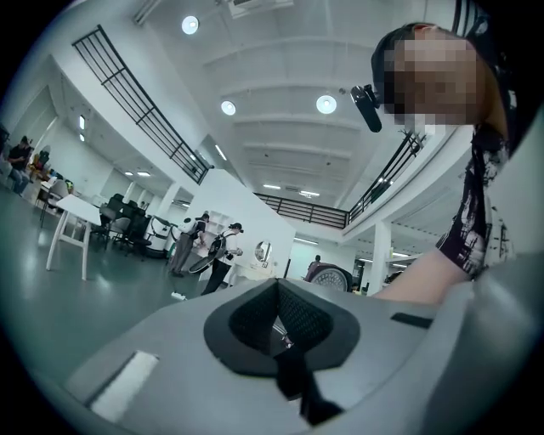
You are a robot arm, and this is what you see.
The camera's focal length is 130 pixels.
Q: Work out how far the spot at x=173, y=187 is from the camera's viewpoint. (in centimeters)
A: Close to 361.2 cm.
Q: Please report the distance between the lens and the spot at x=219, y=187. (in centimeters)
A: 422.3 cm, roughly.
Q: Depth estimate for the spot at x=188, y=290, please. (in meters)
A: 2.005 m.
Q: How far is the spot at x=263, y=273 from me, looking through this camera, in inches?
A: It's roughly 122.3 in from the lens.
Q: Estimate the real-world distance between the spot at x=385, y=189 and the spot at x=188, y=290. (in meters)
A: Roughly 5.015 m.
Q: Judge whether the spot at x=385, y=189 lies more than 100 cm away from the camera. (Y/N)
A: Y
